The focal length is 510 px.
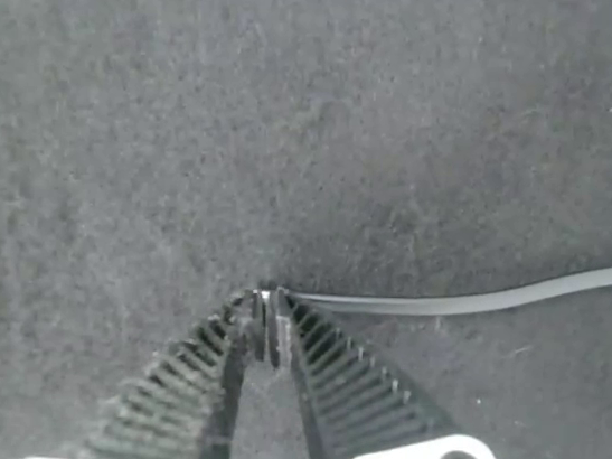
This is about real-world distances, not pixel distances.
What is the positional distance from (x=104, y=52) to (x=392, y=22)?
6.8 centimetres

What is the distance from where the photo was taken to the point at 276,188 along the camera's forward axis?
12.8 cm

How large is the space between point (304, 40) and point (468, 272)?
0.236 feet

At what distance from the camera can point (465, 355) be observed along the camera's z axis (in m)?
0.14

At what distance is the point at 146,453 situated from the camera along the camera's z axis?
0.264 feet

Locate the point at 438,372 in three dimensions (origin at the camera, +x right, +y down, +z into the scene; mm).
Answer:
(36, 39, 138)

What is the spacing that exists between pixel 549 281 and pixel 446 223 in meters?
0.03

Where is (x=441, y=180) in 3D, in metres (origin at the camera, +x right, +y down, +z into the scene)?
(0.034, -0.012, 0.130)

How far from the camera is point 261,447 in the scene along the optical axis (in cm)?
13.9

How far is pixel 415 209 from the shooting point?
131 mm

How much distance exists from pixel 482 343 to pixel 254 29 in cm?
9.9

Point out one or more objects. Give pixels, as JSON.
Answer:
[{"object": "black cable", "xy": [490, 301]}]

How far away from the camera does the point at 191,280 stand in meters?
0.13

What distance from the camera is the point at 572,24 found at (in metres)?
0.13

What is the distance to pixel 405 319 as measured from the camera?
0.444 feet
